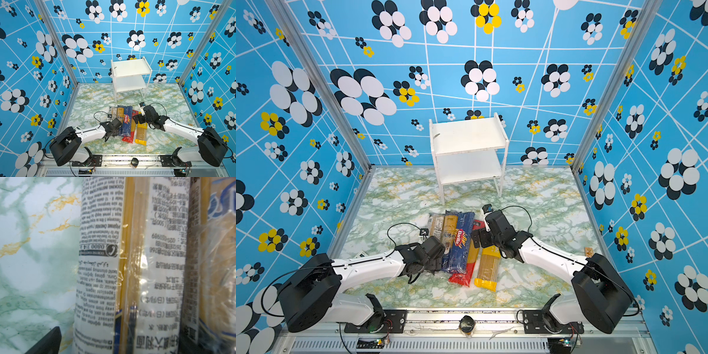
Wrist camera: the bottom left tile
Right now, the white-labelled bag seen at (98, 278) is 5.2 cm from the gripper tips.
